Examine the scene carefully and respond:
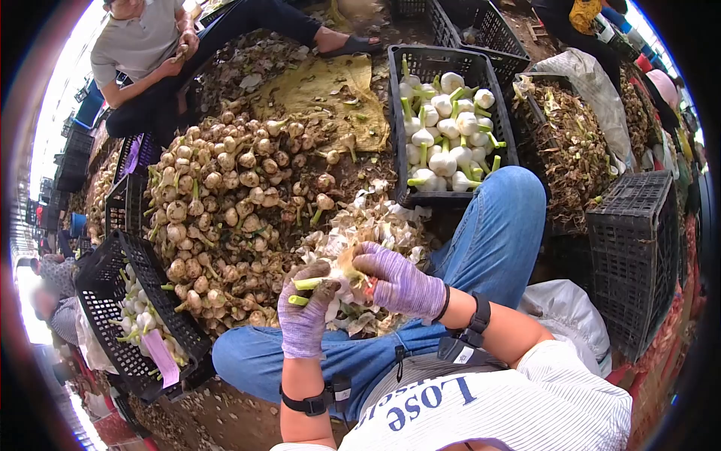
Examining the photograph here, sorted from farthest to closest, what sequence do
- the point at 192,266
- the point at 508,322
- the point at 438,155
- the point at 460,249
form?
the point at 192,266, the point at 438,155, the point at 460,249, the point at 508,322

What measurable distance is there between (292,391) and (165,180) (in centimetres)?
60.3

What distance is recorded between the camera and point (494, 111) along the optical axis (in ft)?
1.67

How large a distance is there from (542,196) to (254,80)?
1116mm

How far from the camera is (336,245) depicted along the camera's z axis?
55.0 centimetres

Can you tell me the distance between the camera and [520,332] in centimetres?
23.5

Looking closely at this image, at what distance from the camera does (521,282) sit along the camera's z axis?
33.0cm

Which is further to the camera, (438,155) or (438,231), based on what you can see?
(438,231)

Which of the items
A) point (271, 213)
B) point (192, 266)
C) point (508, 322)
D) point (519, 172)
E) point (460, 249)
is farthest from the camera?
point (271, 213)

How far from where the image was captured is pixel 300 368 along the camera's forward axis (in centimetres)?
26.0

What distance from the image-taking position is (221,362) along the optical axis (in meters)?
0.35

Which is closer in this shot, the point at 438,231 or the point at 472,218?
the point at 472,218

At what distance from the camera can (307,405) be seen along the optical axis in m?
0.26

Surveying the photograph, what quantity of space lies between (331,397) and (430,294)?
22.7 cm

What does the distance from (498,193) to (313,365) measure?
392 mm

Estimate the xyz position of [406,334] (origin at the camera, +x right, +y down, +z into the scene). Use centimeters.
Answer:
(7.9, 18.7, 38.5)

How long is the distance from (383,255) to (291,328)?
0.487 feet

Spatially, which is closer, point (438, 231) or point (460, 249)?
point (460, 249)

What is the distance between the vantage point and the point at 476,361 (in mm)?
239

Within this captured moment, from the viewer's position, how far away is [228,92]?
775 mm

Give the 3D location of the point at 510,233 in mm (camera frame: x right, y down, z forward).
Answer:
(241, 3, 322)

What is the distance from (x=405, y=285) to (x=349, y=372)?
237 millimetres

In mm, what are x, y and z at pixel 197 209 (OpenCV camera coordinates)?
(-454, -60, 509)
